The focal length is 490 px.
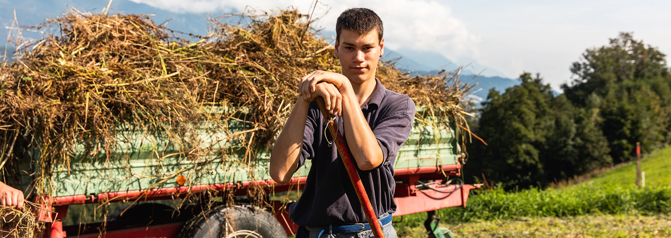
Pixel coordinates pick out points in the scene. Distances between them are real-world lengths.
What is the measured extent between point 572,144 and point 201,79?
4742cm

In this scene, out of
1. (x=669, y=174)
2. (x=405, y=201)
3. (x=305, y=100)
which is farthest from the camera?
(x=669, y=174)

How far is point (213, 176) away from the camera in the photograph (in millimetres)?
3502

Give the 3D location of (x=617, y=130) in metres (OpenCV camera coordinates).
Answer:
(26.78, 1.08, 46.84)

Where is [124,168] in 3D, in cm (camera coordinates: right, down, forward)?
(-139, 32, 324)

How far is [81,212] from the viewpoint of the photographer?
3.40 m

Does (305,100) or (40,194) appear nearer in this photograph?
(305,100)

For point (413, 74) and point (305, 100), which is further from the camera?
point (413, 74)

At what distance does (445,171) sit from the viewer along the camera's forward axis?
15.7ft

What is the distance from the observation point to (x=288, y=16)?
4.51 meters

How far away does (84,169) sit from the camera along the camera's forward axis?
3139 millimetres

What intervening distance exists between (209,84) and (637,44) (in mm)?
71784

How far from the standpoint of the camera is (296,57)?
4113 millimetres

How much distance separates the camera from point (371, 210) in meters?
1.65

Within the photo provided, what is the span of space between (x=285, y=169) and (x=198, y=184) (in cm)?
197

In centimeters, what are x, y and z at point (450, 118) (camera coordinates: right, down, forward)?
(110, -1, 471)

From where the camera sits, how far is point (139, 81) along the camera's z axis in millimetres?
3293

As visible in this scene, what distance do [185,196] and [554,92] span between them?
62.3m

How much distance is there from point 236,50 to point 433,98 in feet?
6.02

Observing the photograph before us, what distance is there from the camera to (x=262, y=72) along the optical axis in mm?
3924

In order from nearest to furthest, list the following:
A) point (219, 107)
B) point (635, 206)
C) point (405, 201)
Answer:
point (219, 107) < point (405, 201) < point (635, 206)

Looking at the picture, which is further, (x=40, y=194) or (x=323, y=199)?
(x=40, y=194)

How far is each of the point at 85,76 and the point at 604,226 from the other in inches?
250
